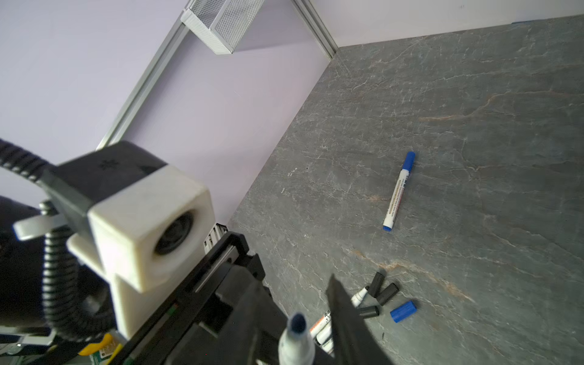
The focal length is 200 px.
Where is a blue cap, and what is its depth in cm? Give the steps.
Pixel: (402, 312)
Edges: (392, 318), (414, 305)
Size in pixels = sqrt((414 - 392)^2 + (318 - 305)^2) = 26 px
Physical size: about 3.4 cm
Depth = focal length * physical size / size in pixels = 200 * 3.4 / 26 = 26.2 cm
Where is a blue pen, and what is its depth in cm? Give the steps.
Pixel: (398, 192)
Edges: (385, 230), (411, 151)
Size in pixels = sqrt((411 - 385)^2 + (230 - 151)^2) = 83 px
Physical size: about 13.9 cm
Depth = focal length * physical size / size in pixels = 200 * 13.9 / 83 = 33.5 cm
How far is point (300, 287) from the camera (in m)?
0.417
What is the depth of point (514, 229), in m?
0.249
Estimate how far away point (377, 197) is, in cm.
38.3
